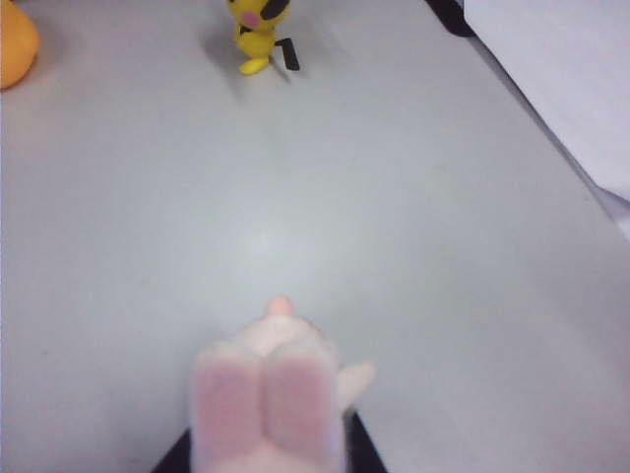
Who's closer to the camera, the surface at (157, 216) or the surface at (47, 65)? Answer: the surface at (157, 216)
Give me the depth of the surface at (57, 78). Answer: 0.203 meters
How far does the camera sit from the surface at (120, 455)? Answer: 0.126 meters
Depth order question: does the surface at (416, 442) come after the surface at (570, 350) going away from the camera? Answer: nope
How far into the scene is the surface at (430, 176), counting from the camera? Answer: 0.200 meters
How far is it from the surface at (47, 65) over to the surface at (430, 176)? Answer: 0.183 meters
